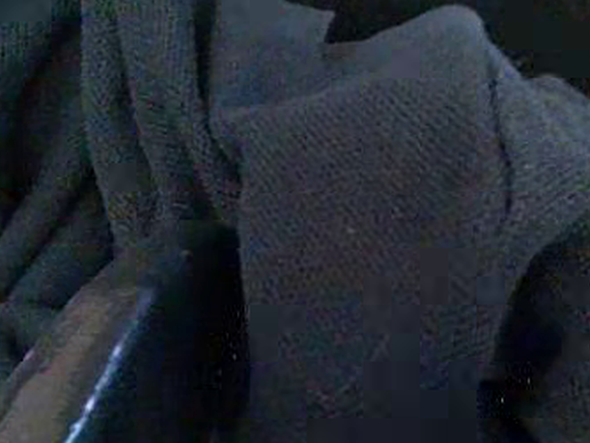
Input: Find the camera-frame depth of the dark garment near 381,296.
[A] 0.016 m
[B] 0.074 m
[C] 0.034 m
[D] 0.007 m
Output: [B]
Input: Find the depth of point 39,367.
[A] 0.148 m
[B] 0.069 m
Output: [B]
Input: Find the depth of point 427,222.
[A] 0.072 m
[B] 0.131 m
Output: [A]
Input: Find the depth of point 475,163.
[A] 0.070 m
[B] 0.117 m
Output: [A]
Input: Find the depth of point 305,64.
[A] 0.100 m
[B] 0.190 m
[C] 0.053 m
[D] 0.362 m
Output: [A]
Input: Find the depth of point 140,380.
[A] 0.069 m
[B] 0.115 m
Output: [A]
